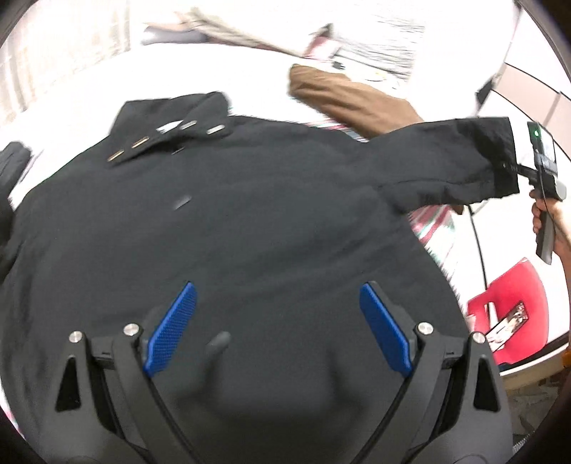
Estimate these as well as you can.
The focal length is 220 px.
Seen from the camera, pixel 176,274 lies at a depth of 191 mm.
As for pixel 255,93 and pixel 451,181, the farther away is pixel 255,93.
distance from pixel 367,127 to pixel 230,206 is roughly 364 mm
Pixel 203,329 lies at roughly 167 mm from the camera.
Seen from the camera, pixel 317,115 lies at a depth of 464 mm.
